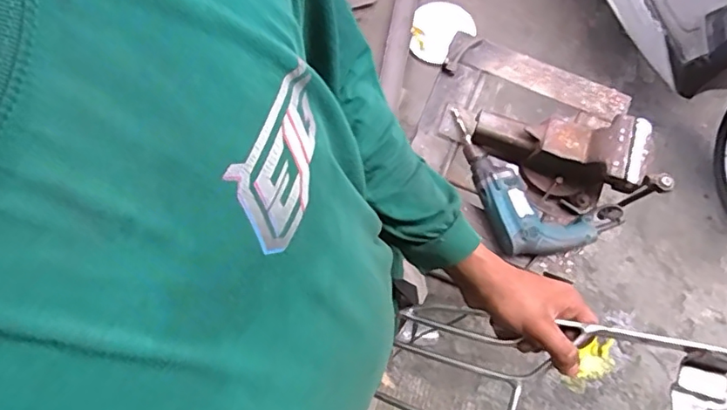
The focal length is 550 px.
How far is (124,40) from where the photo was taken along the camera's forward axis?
195 mm

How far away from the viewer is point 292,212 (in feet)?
0.842

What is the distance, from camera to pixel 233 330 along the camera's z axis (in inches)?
9.76

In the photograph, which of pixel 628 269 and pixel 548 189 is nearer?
pixel 548 189

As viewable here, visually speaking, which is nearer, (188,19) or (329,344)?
(188,19)

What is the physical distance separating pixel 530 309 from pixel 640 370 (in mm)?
1206

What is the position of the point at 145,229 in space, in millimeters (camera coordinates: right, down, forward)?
(-80, 9, 203)

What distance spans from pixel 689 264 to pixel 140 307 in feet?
5.601

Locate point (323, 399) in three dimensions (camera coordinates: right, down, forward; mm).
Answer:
(-23, 115, 329)

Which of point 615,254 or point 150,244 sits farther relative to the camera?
point 615,254

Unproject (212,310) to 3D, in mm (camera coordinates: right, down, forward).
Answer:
(-64, 44, 235)

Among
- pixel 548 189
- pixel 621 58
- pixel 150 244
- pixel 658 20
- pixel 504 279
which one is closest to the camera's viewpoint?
pixel 150 244

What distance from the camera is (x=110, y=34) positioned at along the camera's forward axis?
0.628 feet

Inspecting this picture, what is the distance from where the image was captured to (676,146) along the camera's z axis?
5.506ft

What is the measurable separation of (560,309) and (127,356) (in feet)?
1.368

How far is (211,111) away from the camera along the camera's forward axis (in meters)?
0.218

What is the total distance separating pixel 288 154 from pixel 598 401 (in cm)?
148.2

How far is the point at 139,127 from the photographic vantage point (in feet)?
0.649

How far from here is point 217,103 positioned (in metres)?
0.220

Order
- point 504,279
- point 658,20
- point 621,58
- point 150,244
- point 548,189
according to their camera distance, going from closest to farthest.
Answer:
point 150,244
point 504,279
point 548,189
point 658,20
point 621,58

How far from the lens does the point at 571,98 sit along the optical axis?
47.44 inches

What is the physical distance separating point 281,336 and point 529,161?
903mm

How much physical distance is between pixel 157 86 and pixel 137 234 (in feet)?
0.178
